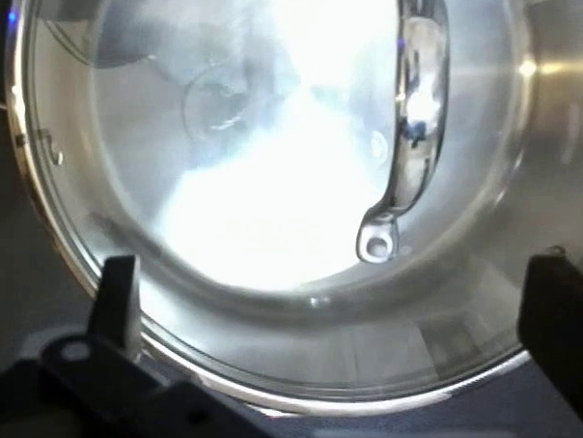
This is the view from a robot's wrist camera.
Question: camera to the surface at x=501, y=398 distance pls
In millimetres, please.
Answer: Approximately 423 mm.

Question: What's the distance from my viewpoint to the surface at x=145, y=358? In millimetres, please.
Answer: Approximately 264 mm.

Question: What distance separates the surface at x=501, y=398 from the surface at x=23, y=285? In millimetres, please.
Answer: Approximately 276 mm.

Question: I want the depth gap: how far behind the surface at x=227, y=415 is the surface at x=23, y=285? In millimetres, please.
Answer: Approximately 272 mm.

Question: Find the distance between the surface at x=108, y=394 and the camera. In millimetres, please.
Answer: Approximately 101 mm.

